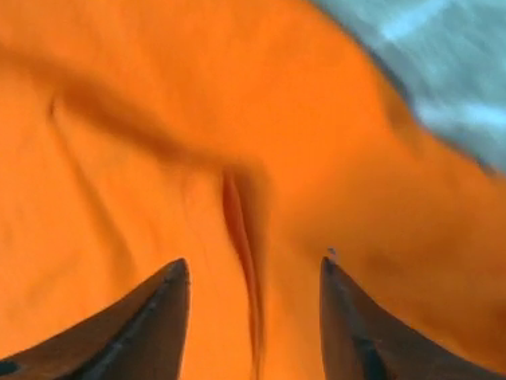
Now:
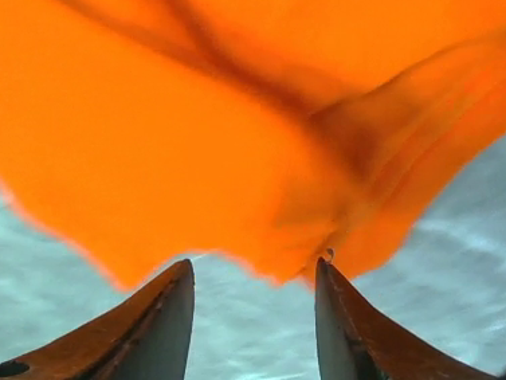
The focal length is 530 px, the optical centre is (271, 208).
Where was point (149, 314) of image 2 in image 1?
on the gripper
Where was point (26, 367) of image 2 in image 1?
on the gripper
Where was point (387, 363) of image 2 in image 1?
on the gripper
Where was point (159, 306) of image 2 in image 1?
on the gripper
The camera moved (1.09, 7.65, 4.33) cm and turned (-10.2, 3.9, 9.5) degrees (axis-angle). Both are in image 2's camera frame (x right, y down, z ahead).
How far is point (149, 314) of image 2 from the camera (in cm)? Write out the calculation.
Same point in image 1: it moves with the camera, so can't triangulate
Depth ≈ 10.2 cm
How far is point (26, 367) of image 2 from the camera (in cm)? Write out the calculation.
Same point in image 1: it moves with the camera, so can't triangulate
Depth ≈ 7.7 cm
